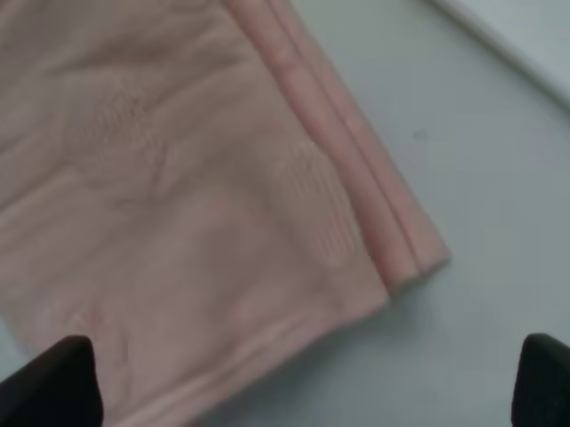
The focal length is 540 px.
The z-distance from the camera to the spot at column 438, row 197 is eighteen centimetres.
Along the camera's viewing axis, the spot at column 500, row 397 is eighteen centimetres out.
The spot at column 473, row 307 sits eighteen centimetres from the camera.
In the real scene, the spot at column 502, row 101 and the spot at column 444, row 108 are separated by two centimetres, point to point.
